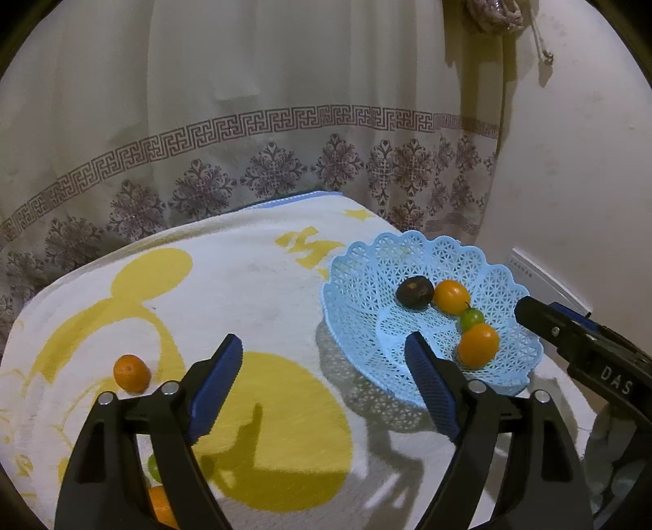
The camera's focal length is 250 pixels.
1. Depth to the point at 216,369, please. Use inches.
3 inches.
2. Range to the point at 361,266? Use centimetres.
27 centimetres.
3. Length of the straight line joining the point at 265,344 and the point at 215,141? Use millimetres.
390 millimetres.
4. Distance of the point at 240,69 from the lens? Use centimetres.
34 centimetres.
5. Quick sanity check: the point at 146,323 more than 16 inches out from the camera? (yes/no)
No.
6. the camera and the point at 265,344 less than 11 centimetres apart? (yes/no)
No.
